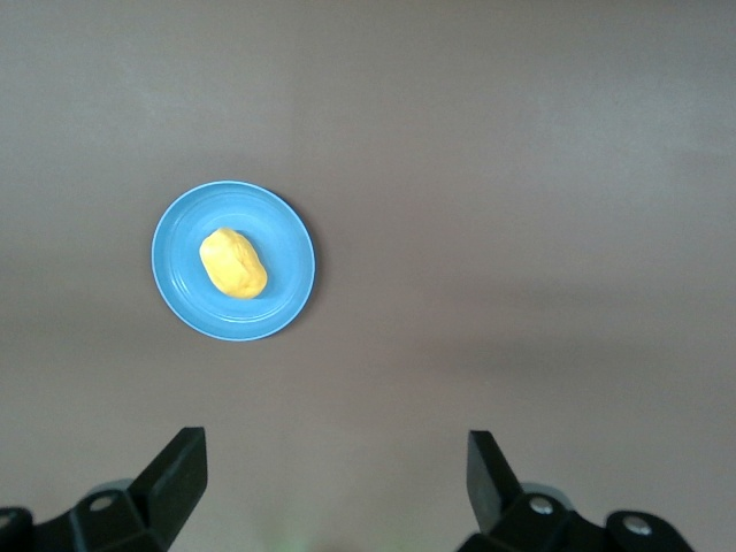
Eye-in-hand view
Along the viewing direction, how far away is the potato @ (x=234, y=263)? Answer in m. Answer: 0.514 metres.
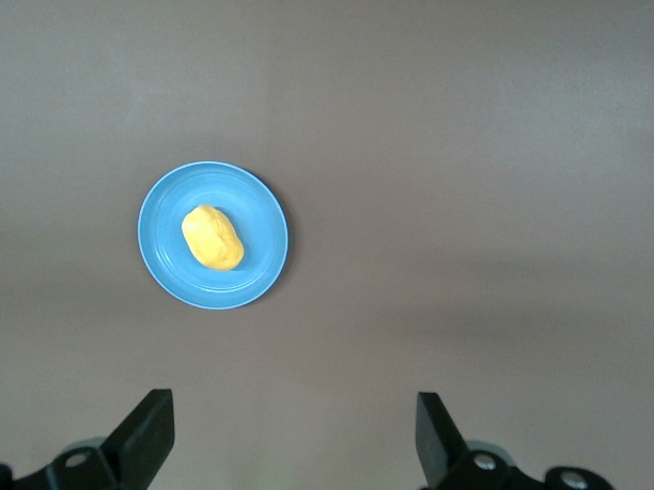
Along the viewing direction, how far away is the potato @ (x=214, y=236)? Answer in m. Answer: 0.514 metres.
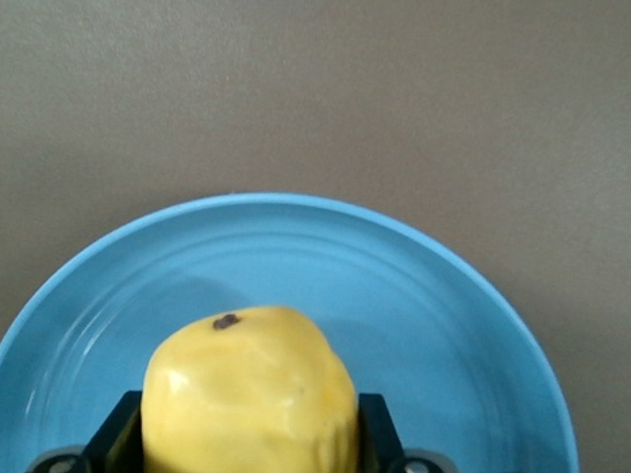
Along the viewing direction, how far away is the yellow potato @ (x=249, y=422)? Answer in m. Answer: 0.120 metres.
